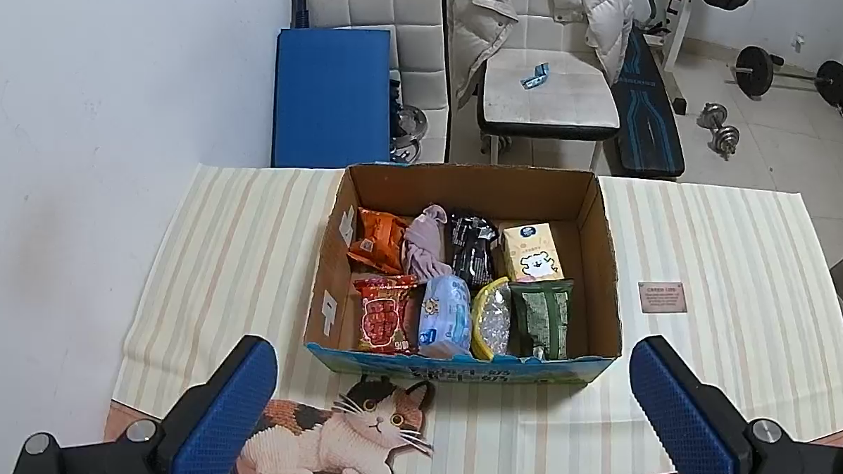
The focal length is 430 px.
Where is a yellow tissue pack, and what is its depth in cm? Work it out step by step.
Pixel: (533, 253)
Edges: (504, 256), (556, 250)
Apparent size = sqrt((556 - 504)^2 + (256 - 250)^2) = 52 px
Physical size: about 6.8 cm
Distance from the camera = focal length * physical size / apparent size = 430 * 6.8 / 52 = 56.2 cm
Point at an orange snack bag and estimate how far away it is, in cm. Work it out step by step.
Pixel: (376, 239)
Edges: (375, 268), (389, 212)
Apparent size = sqrt((389 - 375)^2 + (268 - 212)^2) = 58 px
Physical size: about 7.8 cm
Distance from the camera = focal length * physical size / apparent size = 430 * 7.8 / 58 = 57.8 cm
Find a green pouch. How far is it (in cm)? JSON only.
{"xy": [541, 315], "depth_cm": 48.6}
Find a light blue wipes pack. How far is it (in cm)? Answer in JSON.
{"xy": [445, 315], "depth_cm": 49.8}
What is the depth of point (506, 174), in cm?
56.6
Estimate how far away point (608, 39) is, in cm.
128.5
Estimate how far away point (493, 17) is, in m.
1.31
